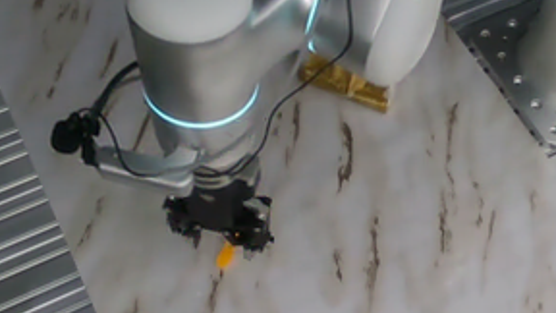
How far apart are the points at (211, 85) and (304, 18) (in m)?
0.096
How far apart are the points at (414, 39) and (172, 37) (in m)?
0.196
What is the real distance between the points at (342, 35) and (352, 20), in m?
0.016
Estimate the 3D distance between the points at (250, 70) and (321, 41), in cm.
6.5
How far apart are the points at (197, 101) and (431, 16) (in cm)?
20.6
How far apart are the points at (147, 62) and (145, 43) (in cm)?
2.6
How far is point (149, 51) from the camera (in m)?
0.687
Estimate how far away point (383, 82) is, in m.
0.758
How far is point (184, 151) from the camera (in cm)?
80.1
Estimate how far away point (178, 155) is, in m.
0.811
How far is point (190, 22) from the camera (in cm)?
64.8
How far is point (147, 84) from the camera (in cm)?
73.2
